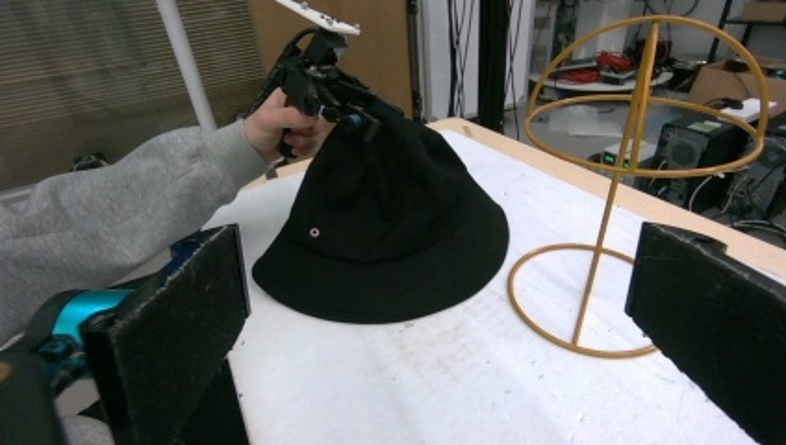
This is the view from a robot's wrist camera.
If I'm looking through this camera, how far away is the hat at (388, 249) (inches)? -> about 17.6 inches
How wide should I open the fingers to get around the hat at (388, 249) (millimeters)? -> about 227 millimeters
